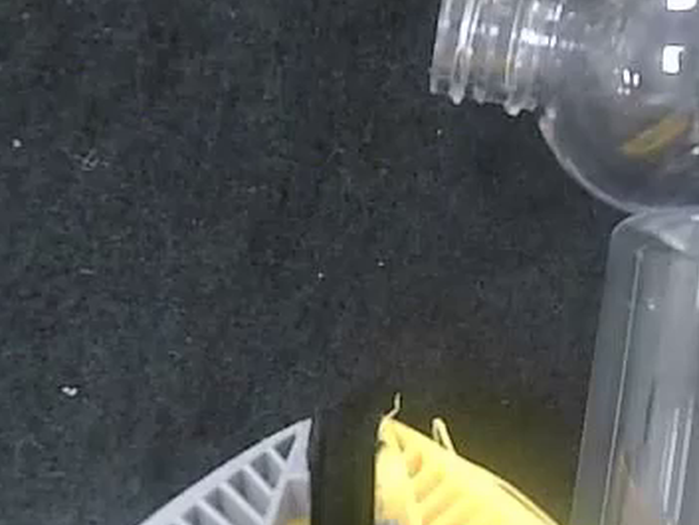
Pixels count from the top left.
The depth at the point at (301, 92) is 5.7 in.
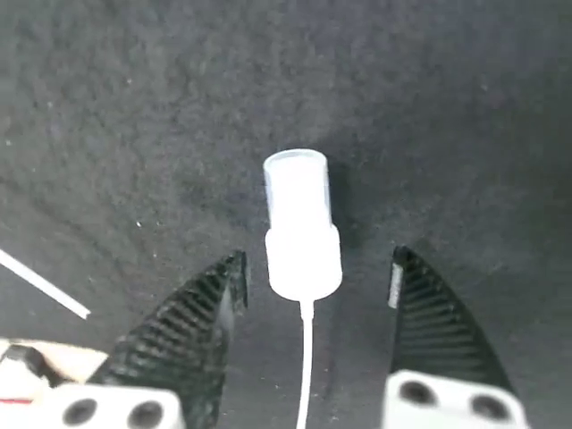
The depth at the point at (39, 53) is 4.6 in.
